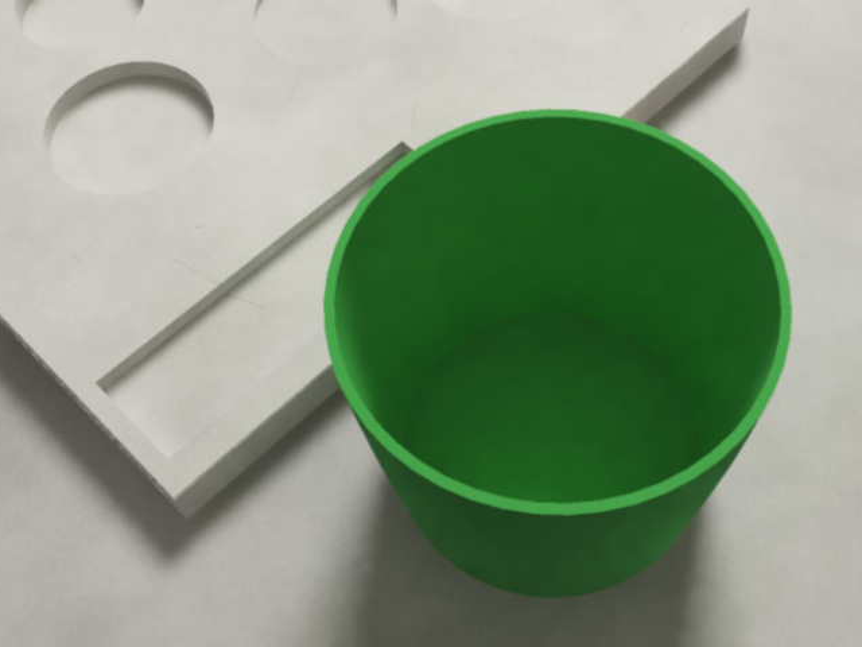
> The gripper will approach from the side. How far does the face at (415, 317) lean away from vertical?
6 deg
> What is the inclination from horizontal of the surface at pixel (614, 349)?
0 deg
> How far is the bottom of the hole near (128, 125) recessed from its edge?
0.6 cm
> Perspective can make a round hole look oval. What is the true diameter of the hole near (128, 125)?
4.8 cm
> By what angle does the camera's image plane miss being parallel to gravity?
61 deg
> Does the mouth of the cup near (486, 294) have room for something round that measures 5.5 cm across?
yes
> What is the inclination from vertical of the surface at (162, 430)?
90 deg
